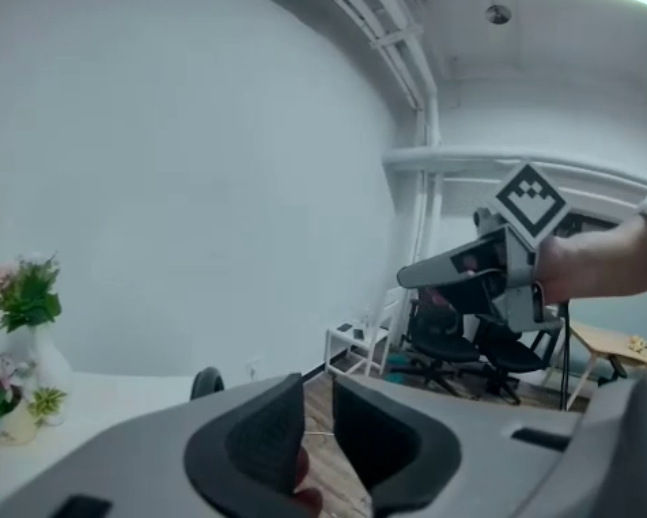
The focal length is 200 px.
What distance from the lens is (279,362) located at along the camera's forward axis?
1257mm

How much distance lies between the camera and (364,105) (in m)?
1.587

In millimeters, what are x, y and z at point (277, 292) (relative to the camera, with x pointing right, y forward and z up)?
(-270, 1182, -200)

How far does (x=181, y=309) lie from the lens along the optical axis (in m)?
0.764

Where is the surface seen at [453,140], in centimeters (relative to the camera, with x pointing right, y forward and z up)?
(135.2, 181.3, 126.0)

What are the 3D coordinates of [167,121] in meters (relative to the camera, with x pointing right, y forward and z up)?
(-0.602, 0.611, 0.556)

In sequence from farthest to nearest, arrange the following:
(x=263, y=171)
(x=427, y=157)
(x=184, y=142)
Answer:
(x=427, y=157) > (x=263, y=171) > (x=184, y=142)

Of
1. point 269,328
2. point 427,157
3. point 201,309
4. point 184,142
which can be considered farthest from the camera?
point 427,157

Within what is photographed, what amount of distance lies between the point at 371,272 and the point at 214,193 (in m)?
1.670

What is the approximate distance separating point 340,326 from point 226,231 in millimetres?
1214

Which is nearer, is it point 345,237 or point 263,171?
point 263,171

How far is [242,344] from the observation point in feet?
3.361

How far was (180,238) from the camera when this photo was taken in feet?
2.414

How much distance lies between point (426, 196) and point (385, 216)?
19.43 inches

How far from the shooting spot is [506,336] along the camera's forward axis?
4.816ft

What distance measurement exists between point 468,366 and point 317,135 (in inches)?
97.82

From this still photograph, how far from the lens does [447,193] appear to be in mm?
2042

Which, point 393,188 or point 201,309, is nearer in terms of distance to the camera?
point 201,309

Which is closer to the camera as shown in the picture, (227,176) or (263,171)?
(227,176)

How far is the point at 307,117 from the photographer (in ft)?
3.765

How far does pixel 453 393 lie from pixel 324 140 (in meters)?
2.140

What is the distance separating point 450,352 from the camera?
1.228 m

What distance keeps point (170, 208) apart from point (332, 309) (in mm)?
1326
